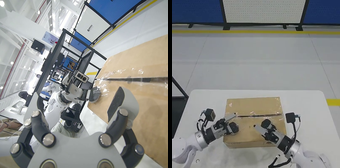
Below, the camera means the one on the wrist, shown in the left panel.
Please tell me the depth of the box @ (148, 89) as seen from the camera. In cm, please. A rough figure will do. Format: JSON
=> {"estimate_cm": 16}
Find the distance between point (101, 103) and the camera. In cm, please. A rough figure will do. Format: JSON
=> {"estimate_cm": 25}
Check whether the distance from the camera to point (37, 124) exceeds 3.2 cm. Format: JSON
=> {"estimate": true}
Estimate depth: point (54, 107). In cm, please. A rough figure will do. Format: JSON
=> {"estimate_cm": 36}
